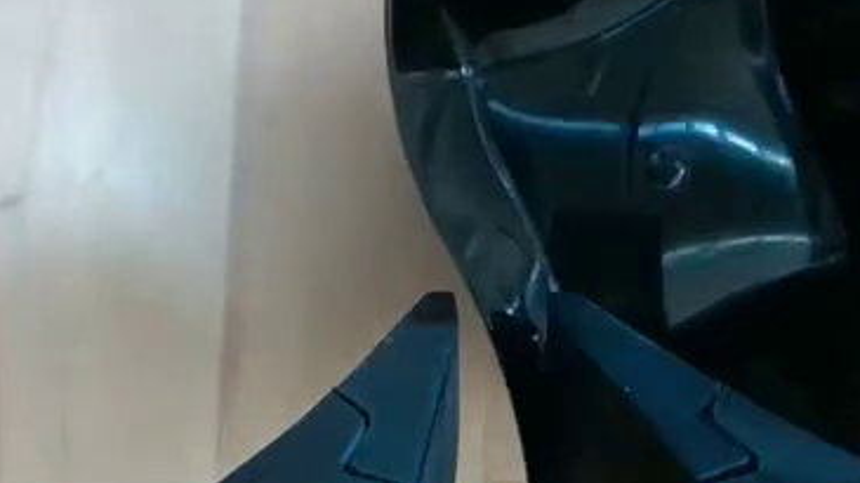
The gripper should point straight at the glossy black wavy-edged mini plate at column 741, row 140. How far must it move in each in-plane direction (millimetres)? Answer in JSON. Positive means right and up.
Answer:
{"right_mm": 34, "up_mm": 24}
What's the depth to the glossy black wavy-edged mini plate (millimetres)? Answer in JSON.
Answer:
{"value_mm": 117}
